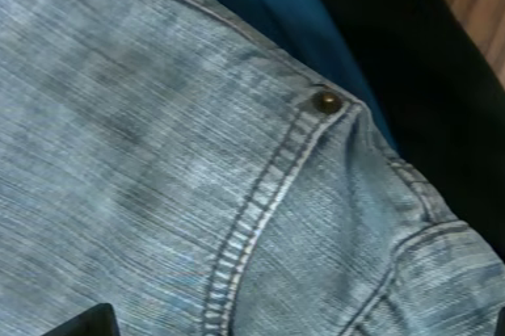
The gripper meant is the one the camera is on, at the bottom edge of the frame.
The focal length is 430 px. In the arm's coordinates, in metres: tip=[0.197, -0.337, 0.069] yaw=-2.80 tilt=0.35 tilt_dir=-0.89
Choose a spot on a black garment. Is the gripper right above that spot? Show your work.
Black garment: at (458, 131)
Going straight down, the gripper lands at: (332, 265)
Gap right in the picture ≈ 0.043 m
Gap up in the picture ≈ 0.043 m
Picture right, in the arm's axes = (cos(yaw), sin(yaw)) = (cos(-2.80), sin(-2.80)) = (-0.942, -0.335)
Picture up, in the arm's axes = (-sin(yaw), cos(yaw)) = (0.335, -0.942)
Move = gap right · picture right + gap up · picture up = 0.043 · (-0.942, -0.335) + 0.043 · (0.335, -0.942) = (-0.026, -0.055) m
New position = tip + move = (0.197, -0.337) + (-0.026, -0.055) = (0.171, -0.392) m
Length of the move = √((-0.026)² + (-0.055)²) = 0.061 m
Lined up (within 0.02 m)? 0.061 ≥ 0.02, so no
